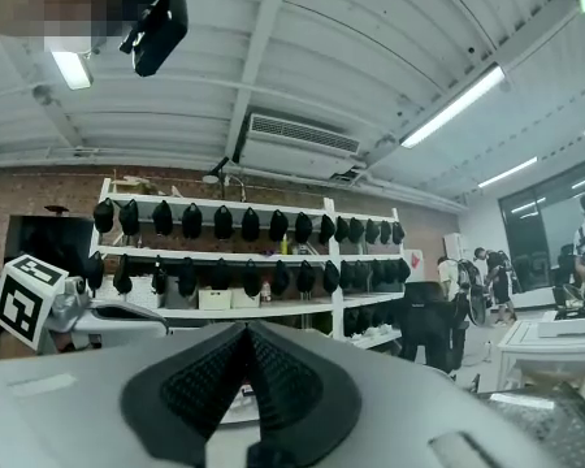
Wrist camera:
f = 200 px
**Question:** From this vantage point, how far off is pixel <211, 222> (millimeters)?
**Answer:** ~1937mm

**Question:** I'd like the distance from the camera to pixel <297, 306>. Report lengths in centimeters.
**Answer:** ~157.1cm

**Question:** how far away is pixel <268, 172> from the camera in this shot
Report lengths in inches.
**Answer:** ~89.7in

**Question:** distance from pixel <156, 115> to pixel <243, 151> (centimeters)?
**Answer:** ~104.4cm

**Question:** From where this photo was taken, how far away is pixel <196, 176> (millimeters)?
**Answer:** ~2060mm

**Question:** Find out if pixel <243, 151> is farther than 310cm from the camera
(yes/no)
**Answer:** no

